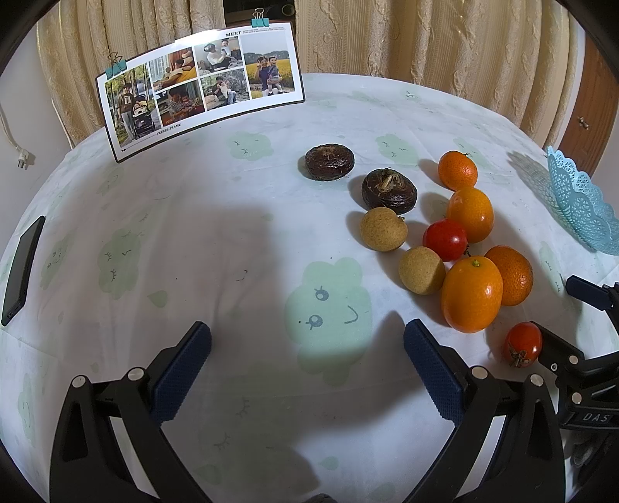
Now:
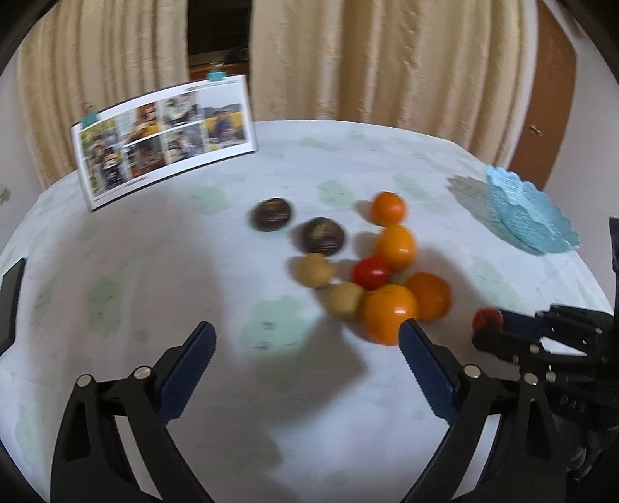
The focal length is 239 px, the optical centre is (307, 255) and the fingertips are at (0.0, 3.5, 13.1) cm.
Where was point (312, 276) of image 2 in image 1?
[379, 236]
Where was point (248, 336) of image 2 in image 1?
[293, 306]
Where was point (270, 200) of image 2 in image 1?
[325, 145]
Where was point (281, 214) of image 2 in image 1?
[339, 161]
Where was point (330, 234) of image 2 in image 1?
[399, 188]
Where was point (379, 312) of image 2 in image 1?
[463, 288]
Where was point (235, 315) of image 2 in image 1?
[278, 279]
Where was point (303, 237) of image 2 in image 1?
[366, 189]
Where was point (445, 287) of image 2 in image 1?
[528, 267]
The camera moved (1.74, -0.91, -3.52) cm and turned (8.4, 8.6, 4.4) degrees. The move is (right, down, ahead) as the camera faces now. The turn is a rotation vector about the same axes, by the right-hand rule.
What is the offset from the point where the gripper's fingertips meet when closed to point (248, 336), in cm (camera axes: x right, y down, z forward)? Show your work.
Match in image 1: (293, 306)
Lens distortion: too large to triangulate
Depth by eye ≈ 15.0 cm
Right of the camera ≈ -3.9 cm
Down from the camera ≈ 5.4 cm
Offset = (right, down, depth) - fingertips = (-3.9, 5.4, 15.0) - (0.0, 3.5, 13.1) = (-3.9, 1.9, 1.9) cm
Is that point where the fingertips would close? no
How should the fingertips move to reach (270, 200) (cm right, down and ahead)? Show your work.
Match in image 1: (325, 145)
Lens distortion: too large to triangulate
Depth by eye ≈ 22.7 cm
Right of the camera ≈ -3.6 cm
Down from the camera ≈ -5.4 cm
Offset = (right, down, depth) - fingertips = (-3.6, -5.4, 22.7) - (0.0, 3.5, 13.1) = (-3.6, -8.9, 9.6) cm
Is that point where the fingertips would close? no
